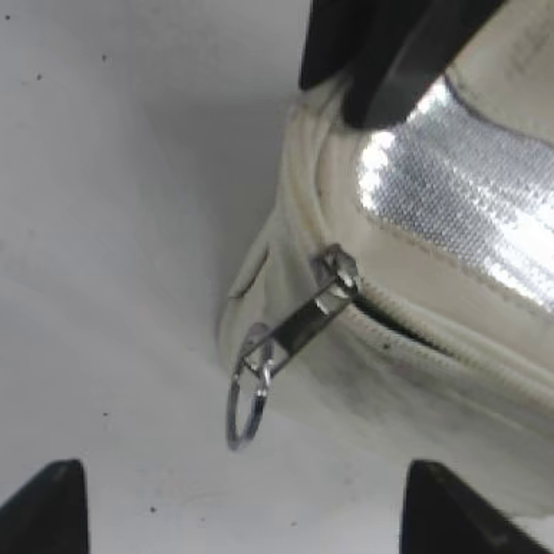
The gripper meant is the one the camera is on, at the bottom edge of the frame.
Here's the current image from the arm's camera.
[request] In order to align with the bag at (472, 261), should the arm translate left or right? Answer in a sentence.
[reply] From the hand's current position, the bag at (472, 261) is to the right.
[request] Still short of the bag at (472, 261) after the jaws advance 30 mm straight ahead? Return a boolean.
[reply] true
